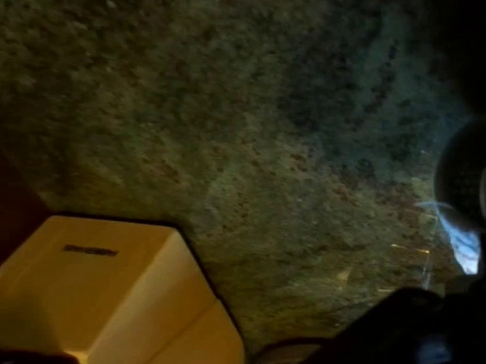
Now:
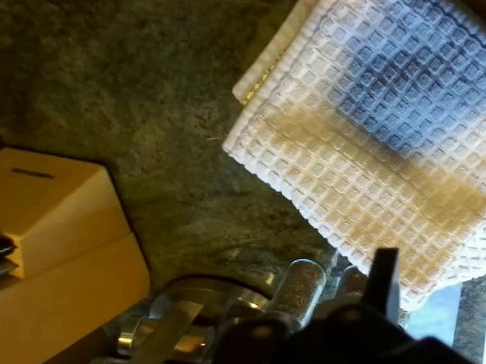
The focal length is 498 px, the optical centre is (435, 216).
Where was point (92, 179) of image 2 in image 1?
[164, 249]
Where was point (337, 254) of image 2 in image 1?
hidden
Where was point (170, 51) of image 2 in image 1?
[250, 70]
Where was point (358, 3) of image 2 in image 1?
out of view
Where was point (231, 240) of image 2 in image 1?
[341, 300]
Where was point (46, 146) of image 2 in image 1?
[100, 208]
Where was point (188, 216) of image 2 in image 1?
[286, 276]
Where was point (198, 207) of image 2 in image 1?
[298, 265]
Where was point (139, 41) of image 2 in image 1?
[205, 61]
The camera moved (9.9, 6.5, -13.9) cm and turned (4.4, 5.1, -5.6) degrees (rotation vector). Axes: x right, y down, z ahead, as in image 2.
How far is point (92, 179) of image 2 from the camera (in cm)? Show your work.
Match in image 1: (164, 249)
Lens distortion: small
Without the rotation = (164, 249) rotated by (-4.4, -5.1, 5.6) degrees = (98, 260)
Disparity in y = 260 − 179 = 81 px
Pixels from centre = 260 − 216 = 44 px
Depth = (focal length × move down − pixels from centre × move ahead) / disparity = (498 × 6.5 − 44 × (-13.9)) / 81 = (3237 − (-611.6)) / 81 = 3848.6 / 81 = 47.5 cm
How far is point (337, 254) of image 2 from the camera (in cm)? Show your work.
Match in image 1: hidden, so can't triangulate
Depth by eye ≈ 53.0 cm
